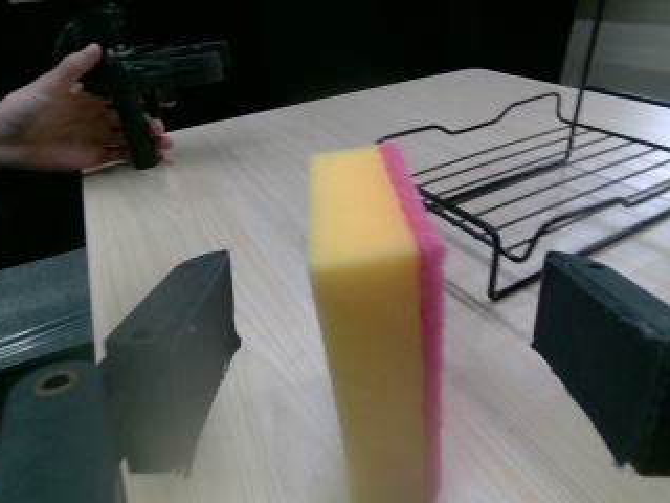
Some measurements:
Does the sponge located at (375, 315) or the spot at (555, 122) sit farther from the camera? Tell me briefly.
My answer is the spot at (555, 122).
ok so the spot at (141, 76) and the spot at (553, 451), which one is further away from the camera in this shot
Tell me briefly.
I'd go with the spot at (141, 76).
I want to know how far the sponge located at (375, 315) is from the spot at (294, 250). In cm, please. Tell me briefly.
It's about 20.8 cm.
Which one's nearer, the spot at (130, 59) or the spot at (130, 250)? Tell me briefly.
The spot at (130, 250) is closest.
How far away does the spot at (365, 103) sit from the point where this was shot? In cm, please. Tell me briefly.
About 60.2 cm.
Say the depth of the spot at (294, 250). In cm, please. Tell me briefly.
31.1 cm.
Length of the straight line joining the spot at (130, 59) and the spot at (553, 451)? In cm, please. Tell me briefly.
Looks like 43.6 cm.
